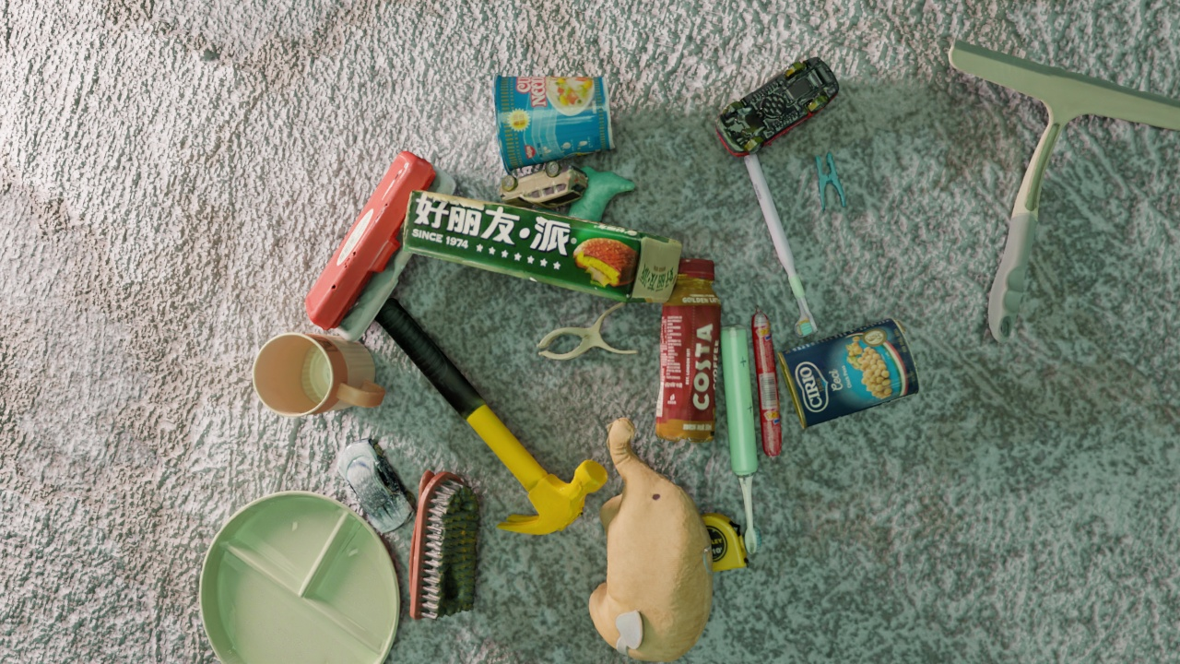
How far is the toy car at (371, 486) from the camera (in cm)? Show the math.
Edges: (350, 443), (400, 527)
Real size across the line of sight ~ 10.3 cm
Apparent size = sqrt((400 - 350)**2 + (527 - 443)**2) = 98 px
Focal length ~ 850 px
Depth = focal length * real size / apparent size = 850 * 10.3 / 98 = 89.3 cm
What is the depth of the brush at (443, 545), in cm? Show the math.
Edges: (448, 472), (441, 616)
Real size across the line of sight ~ 14.8 cm
Apparent size = sqrt((448 - 441)**2 + (616 - 472)**2) = 144 px
Depth = focal length * real size / apparent size = 850 * 14.8 / 144 = 87.4 cm
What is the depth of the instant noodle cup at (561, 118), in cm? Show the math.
Edges: (495, 123), (610, 123)
Real size across the line of sight ~ 11.3 cm
Apparent size = 610 - 495 = 115 px
Depth = focal length * real size / apparent size = 850 * 11.3 / 115 = 83.5 cm
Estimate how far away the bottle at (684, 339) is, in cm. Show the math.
Edges: (695, 259), (684, 440)
Real size across the line of sight ~ 17.5 cm
Apparent size = sqrt((695 - 684)**2 + (440 - 259)**2) = 181 px
Depth = focal length * real size / apparent size = 850 * 17.5 / 181 = 82.2 cm
